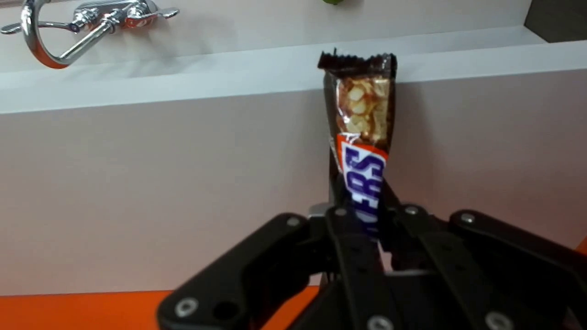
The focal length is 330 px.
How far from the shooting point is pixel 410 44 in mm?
633

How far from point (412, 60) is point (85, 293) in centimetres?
33.2

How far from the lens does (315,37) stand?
2.157 ft

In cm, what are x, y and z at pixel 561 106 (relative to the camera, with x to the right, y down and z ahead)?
(12.6, -2.6, 16.0)

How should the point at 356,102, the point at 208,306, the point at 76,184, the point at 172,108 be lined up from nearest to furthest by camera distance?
the point at 208,306 < the point at 356,102 < the point at 172,108 < the point at 76,184

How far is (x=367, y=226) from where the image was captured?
141mm

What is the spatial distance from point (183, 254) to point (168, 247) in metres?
0.012

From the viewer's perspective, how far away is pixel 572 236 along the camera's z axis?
0.734ft

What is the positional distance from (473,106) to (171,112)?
0.147 meters

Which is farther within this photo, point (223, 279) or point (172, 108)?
point (172, 108)

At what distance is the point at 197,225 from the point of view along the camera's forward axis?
226 mm

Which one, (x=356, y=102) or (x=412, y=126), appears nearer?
(x=356, y=102)

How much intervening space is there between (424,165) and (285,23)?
20.94 inches

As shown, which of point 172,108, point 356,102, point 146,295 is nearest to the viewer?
point 356,102

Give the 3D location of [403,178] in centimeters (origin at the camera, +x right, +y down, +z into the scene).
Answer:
(6.3, 1.0, 19.5)

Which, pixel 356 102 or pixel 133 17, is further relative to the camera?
pixel 133 17

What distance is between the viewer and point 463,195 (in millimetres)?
202

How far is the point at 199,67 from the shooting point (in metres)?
0.649

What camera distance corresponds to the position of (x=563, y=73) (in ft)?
0.490

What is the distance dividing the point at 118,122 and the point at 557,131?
22.3 cm

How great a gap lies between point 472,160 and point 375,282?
5.16 inches

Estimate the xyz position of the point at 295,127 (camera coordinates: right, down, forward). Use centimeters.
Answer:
(-0.1, -1.7, 17.1)

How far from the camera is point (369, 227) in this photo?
14.1 cm
